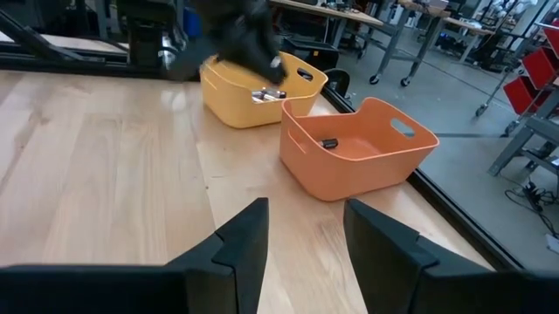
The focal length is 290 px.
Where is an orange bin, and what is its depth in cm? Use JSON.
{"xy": [355, 164], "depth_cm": 31.9}
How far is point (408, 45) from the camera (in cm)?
413.7
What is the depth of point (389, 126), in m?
0.452
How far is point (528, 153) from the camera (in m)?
2.364
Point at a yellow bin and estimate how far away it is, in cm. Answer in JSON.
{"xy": [230, 83], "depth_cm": 40.0}
